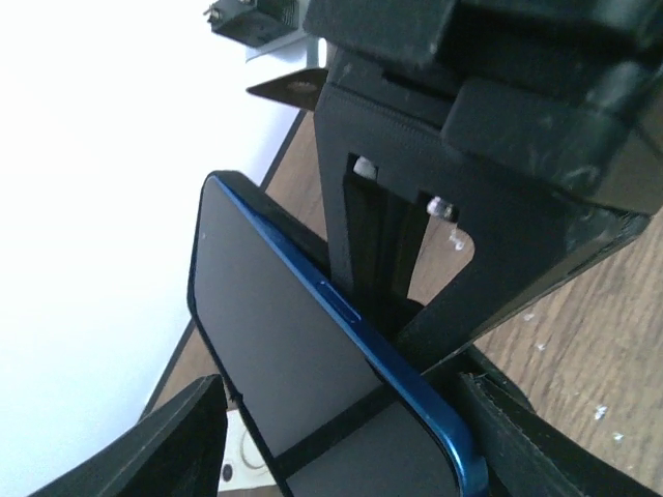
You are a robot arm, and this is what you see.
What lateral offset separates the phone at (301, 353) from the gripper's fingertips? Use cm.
1.0 left
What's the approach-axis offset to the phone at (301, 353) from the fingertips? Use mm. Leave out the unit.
20
